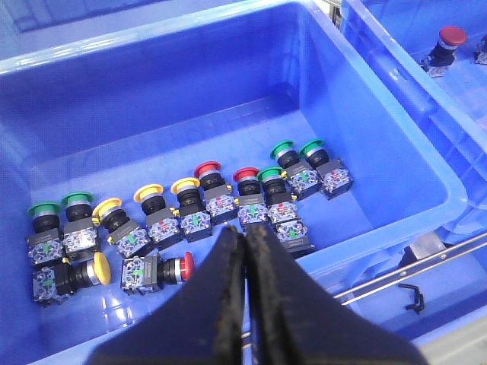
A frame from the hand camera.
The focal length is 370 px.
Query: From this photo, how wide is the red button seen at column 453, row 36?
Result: approximately 1.5 inches
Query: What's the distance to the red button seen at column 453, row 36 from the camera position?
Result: approximately 21.7 inches
